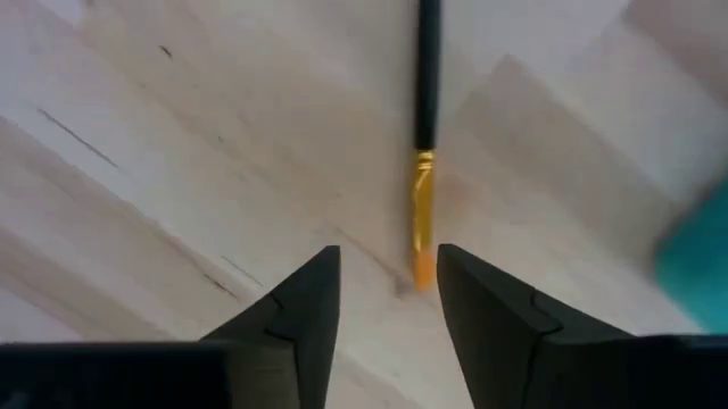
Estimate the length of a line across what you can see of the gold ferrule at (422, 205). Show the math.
True size ≈ 3.8 cm
Edges: (421, 250), (424, 151)
Size in pixels = √((424 − 421)² + (250 − 151)²) = 99 px
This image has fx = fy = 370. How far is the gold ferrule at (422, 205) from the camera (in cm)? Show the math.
Distance = focal length × true size ÷ size in pixels = 370 × 3.8 ÷ 99 = 14.2 cm
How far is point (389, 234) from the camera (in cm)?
14.6
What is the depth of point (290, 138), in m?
0.14
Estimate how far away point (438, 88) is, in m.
0.13
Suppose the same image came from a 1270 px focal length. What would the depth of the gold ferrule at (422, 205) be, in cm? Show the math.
Distance = focal length × true size ÷ size in pixels = 1270 × 3.8 ÷ 99 = 48.7 cm
